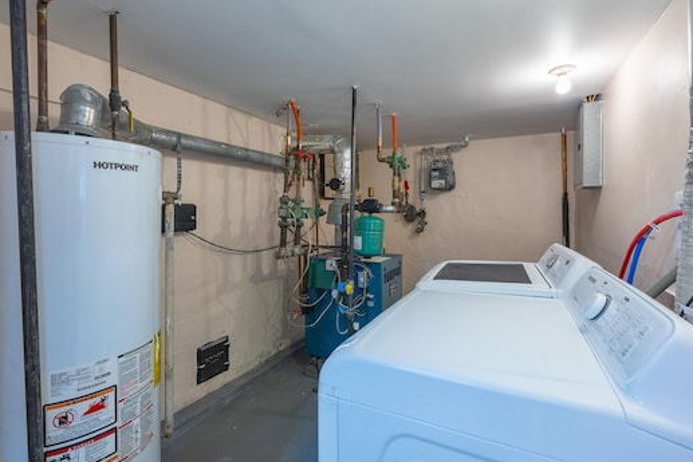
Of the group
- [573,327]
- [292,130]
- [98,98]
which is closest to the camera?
[573,327]

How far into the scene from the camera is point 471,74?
176 centimetres

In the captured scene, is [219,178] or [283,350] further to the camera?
[283,350]

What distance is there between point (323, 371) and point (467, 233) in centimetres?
313

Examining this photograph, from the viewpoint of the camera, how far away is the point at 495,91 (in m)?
2.04

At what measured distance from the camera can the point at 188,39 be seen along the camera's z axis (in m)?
1.39

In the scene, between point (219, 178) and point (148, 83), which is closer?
point (148, 83)

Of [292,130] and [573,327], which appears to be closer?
[573,327]

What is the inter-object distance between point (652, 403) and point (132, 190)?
1327 mm

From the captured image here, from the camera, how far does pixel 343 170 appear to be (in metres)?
2.59

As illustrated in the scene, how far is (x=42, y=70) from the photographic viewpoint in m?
1.05

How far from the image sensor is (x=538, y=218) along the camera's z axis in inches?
128

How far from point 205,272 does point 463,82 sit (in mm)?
2061

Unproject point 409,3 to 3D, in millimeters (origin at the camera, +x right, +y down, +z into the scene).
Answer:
(236, -851, 1128)

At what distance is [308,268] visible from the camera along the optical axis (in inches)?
105

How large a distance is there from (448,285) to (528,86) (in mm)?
1473

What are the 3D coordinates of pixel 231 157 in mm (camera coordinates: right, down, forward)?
(-795, -521, 2204)

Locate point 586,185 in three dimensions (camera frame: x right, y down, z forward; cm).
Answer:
(161, -31, 210)

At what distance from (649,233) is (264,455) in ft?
6.97

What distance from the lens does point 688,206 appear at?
0.82 m

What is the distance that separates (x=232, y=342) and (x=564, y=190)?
3.29 m

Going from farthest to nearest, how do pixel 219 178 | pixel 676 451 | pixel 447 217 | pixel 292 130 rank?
pixel 447 217
pixel 292 130
pixel 219 178
pixel 676 451

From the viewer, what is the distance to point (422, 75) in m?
1.78
